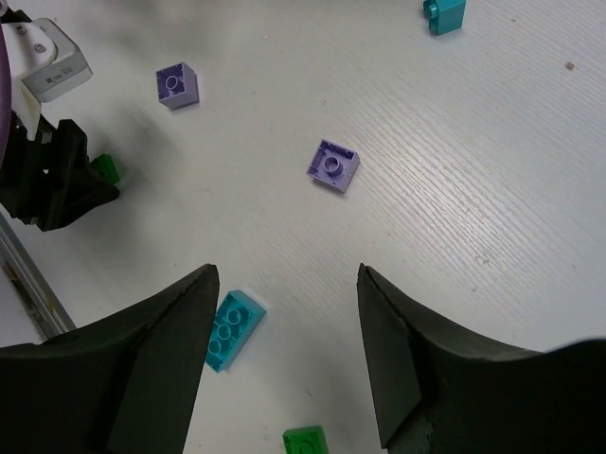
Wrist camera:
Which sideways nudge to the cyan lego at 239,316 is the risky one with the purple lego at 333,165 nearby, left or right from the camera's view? right
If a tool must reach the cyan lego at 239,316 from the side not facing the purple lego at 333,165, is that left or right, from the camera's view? left
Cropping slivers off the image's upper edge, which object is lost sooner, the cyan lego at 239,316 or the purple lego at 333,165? the purple lego
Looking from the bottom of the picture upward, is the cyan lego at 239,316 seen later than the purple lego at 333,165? no
